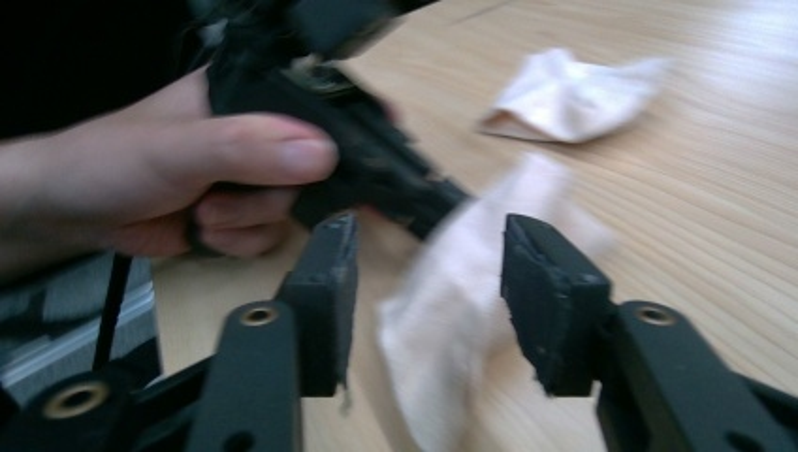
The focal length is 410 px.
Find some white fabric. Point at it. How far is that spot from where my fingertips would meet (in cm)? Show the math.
Where the fingertips would meet: at (430, 249), depth ≈ 11.2 cm
White fabric: at (569, 98), depth ≈ 24.2 cm
Ahead = object depth - fingertip depth = 24.2 - 11.2 = 13.0 cm
Right of the fingertips ≈ 9.3 cm
Down from the fingertips ≈ -8.2 cm
Distance = sqrt(ahead^2 + right^2 + down^2) = sqrt(13.0^2 + 9.3^2 + (-8.2)^2) = 18.0 cm
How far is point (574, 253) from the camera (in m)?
0.080
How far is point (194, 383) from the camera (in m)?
0.064
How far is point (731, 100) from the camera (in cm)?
24.2
